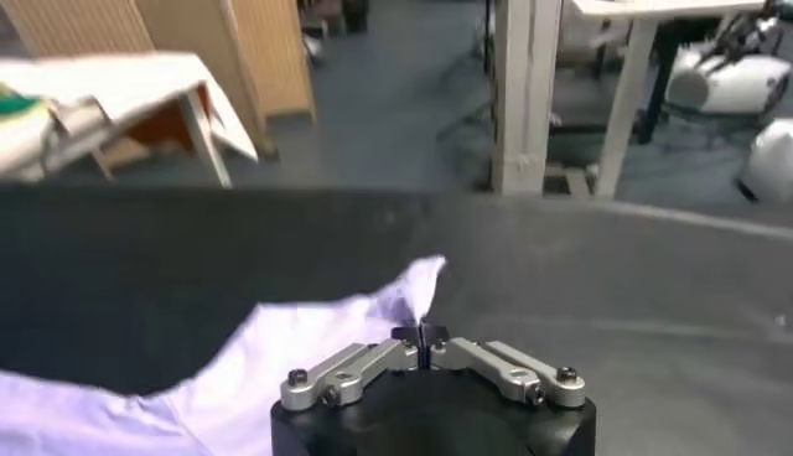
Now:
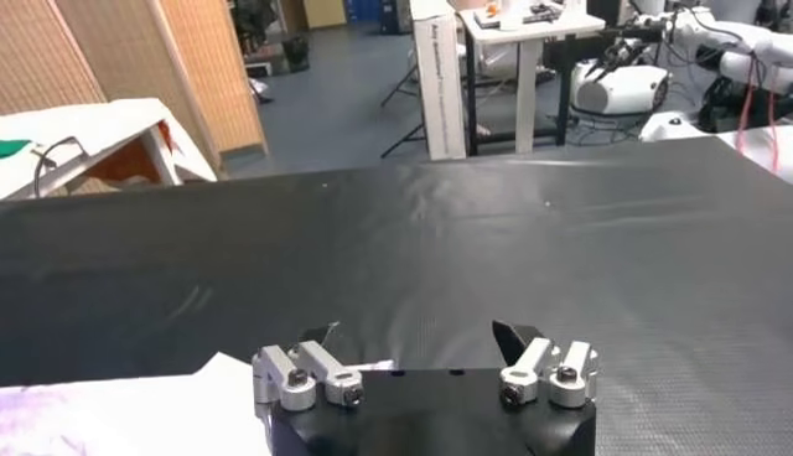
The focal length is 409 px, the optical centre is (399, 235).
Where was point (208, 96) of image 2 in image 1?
[260, 53]
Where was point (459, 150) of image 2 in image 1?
[538, 149]
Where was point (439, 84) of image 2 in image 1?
[528, 67]
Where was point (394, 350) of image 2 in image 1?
out of view
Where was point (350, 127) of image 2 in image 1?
[405, 99]
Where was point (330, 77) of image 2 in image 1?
[388, 42]
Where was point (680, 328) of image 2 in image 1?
out of view
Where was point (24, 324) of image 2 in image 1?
out of view
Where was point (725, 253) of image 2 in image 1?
out of view
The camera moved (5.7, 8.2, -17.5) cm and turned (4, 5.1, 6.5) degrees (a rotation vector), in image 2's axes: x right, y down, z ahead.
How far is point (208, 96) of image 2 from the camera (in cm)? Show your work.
Match in image 1: (260, 53)
Lens distortion: small
Without the rotation = (260, 53) rotated by (-4, -5.1, -6.5) degrees = (204, 99)
Parallax in x = 204 − 208 = -4 px, too small to triangulate
Depth by eye ≈ 245.9 cm
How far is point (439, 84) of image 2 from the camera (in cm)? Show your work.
Match in image 1: (528, 67)
Lens distortion: small
Without the rotation = (528, 67) rotated by (-4, -5.1, -6.5) degrees = (469, 92)
Parallax in x = 469 − 439 = 30 px
Pixels from centre = 469 − 399 = 70 px
Depth = (focal length × move right − pixels from centre × move ahead) ÷ parallax = (409 × 5.7 − 70 × (-17.5)) ÷ 30 = (2331.3 − (-1225)) ÷ 30 = 3556.3 ÷ 30 = 118.5 cm
